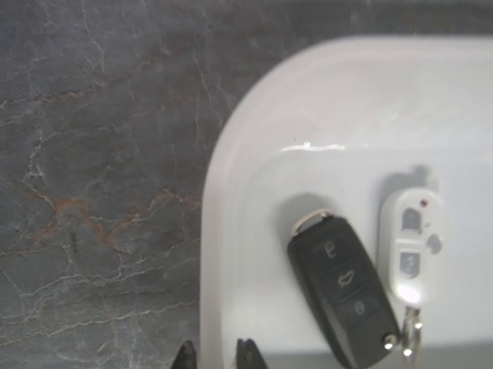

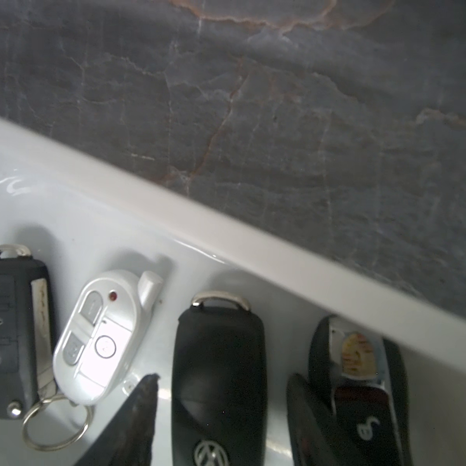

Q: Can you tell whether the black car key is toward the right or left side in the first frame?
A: Right.
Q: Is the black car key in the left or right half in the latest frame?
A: Left.
